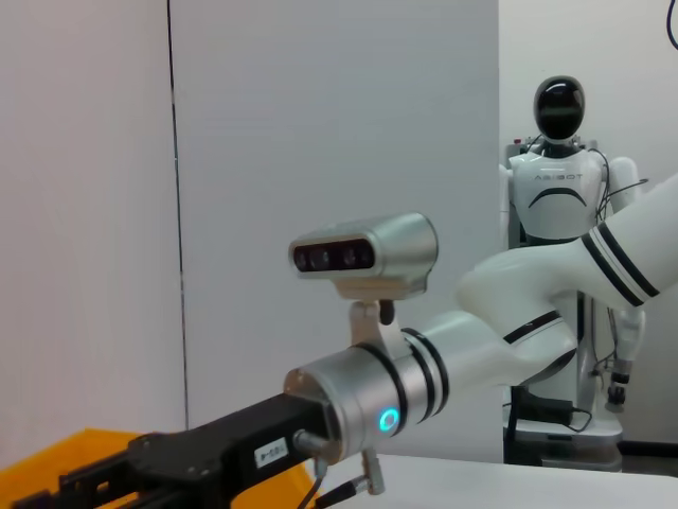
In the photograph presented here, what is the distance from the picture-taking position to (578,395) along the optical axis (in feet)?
7.749

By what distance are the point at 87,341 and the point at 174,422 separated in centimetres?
21.0

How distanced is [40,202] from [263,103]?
0.984 ft

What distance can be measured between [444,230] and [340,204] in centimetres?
12.8

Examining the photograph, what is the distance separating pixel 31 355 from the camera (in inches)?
22.89

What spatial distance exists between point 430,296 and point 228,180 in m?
0.288

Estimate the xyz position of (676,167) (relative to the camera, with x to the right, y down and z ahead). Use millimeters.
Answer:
(1253, -328, 2370)

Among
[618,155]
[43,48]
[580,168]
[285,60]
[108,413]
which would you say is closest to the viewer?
[43,48]

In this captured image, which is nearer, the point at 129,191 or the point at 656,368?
the point at 129,191

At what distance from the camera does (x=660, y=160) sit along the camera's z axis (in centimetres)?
238.2

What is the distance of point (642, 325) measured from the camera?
6.978ft

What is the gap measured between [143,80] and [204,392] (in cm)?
39.5

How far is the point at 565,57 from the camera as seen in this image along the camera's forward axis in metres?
2.406

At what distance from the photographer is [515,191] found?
7.342ft

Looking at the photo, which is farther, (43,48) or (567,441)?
(567,441)

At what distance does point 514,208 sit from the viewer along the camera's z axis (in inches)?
90.39

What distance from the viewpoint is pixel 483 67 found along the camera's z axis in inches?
28.71

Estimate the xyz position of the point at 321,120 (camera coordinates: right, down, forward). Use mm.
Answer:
(-12, -164, 775)

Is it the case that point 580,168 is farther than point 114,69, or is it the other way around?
point 580,168

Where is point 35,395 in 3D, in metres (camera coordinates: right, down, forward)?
(-0.266, 0.124, 0.586)

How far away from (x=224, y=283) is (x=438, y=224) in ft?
0.915

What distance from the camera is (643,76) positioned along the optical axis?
2.360 m

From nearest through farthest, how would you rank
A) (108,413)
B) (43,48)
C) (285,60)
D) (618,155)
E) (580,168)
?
(43,48) → (108,413) → (285,60) → (580,168) → (618,155)
